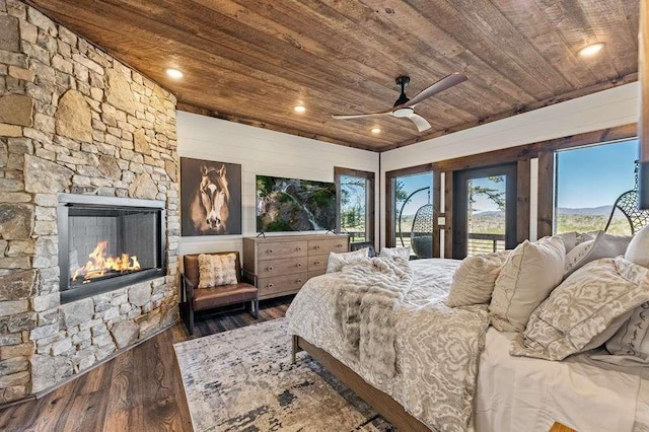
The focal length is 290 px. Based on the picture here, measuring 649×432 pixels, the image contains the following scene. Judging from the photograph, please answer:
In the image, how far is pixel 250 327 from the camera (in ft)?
11.5

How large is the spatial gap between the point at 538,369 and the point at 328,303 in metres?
1.32

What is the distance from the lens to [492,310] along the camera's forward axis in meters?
1.59

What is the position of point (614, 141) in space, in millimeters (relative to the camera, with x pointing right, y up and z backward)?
(3212, 827, -3250)

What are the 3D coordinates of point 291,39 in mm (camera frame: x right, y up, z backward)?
(-279, 1496, -2477)

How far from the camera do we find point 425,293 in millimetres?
2119

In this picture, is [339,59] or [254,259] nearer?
[339,59]

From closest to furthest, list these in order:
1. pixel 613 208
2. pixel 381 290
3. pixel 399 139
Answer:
pixel 381 290
pixel 613 208
pixel 399 139

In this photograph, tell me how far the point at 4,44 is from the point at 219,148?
2.29m

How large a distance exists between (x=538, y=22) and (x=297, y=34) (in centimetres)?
190

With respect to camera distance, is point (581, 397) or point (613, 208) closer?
point (581, 397)

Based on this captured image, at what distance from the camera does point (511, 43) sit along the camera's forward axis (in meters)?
2.52

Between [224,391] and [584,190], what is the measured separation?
442cm

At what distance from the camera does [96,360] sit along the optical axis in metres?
2.62

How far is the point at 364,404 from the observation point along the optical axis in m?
2.12

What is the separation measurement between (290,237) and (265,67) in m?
2.31

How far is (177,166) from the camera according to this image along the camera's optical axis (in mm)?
3766

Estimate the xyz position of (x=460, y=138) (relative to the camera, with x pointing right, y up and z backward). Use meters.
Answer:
(2.16, 1.23, -4.63)

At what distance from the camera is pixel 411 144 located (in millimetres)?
5461

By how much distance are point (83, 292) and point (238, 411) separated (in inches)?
67.5

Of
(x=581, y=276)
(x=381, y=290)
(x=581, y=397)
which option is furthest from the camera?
(x=381, y=290)

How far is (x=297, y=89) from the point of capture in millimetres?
3430
